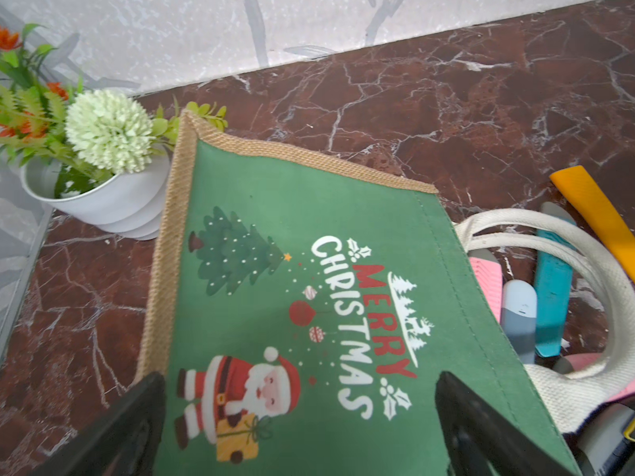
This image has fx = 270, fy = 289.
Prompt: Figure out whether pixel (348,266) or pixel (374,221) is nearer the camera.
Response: pixel (348,266)

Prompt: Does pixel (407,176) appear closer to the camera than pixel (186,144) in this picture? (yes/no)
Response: no

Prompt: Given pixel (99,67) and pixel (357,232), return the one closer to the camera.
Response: pixel (357,232)

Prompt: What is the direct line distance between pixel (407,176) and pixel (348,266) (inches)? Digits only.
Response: 8.1

